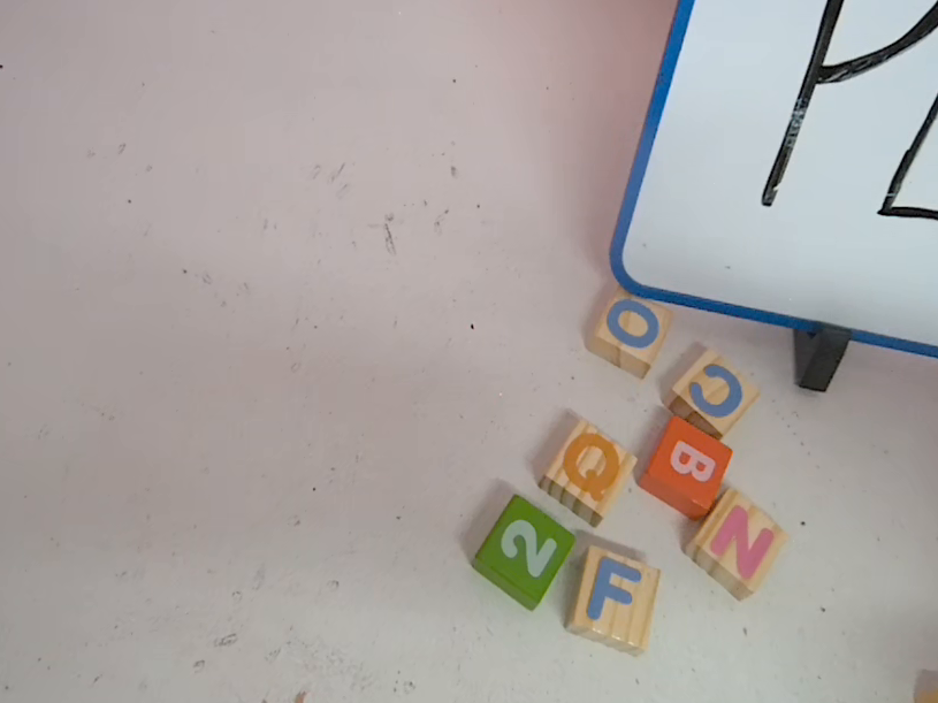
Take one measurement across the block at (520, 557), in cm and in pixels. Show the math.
True size ≈ 3.2 cm
Edge pixels: (500, 587), (549, 516)
Apparent size = √((549 − 500)² + (587 − 516)²) = 86 px
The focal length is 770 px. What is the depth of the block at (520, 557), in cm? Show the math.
Distance from the camera = focal length × true size ÷ apparent size = 770 × 3.2 ÷ 86 = 28.7 cm
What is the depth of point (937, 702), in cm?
30.8
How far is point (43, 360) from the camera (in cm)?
32.9
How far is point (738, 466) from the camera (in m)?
0.345
